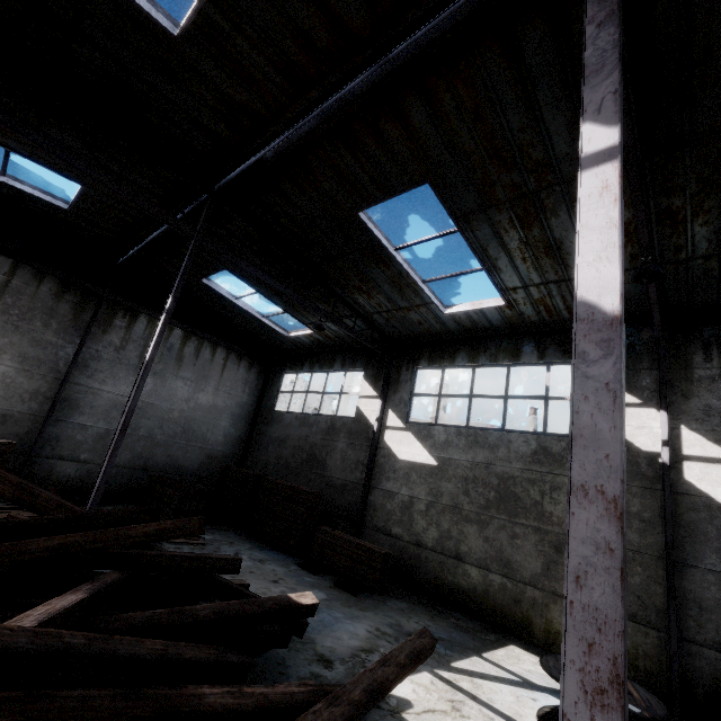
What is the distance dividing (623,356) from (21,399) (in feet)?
53.5

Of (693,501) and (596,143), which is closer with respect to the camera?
(596,143)

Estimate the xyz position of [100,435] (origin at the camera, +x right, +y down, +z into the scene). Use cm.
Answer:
(-982, 283, 1363)

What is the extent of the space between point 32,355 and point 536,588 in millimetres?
16769

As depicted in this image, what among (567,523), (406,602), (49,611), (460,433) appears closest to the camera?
(567,523)

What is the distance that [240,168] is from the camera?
803cm

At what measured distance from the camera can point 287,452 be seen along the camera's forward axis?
631 inches

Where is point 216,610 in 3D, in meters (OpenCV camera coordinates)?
(-1.76, 3.06, 4.42)

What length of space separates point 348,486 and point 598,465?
12055 millimetres

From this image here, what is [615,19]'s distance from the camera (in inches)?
114

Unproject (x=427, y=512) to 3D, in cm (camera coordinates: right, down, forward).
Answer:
(203, 459, 1091)

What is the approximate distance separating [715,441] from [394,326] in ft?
28.5

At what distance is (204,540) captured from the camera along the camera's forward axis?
1102 centimetres

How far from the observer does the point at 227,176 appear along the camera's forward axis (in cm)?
838

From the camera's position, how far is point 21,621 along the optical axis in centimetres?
282

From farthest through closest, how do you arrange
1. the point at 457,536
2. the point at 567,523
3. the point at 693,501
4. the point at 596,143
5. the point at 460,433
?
the point at 460,433
the point at 457,536
the point at 693,501
the point at 596,143
the point at 567,523

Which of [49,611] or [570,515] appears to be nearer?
[570,515]

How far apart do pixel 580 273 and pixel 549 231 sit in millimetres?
5917

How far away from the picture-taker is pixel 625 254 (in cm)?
736

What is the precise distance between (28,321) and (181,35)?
1159 centimetres

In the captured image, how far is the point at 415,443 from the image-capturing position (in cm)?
1202

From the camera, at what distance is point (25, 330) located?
12.2 metres

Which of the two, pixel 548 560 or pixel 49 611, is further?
pixel 548 560
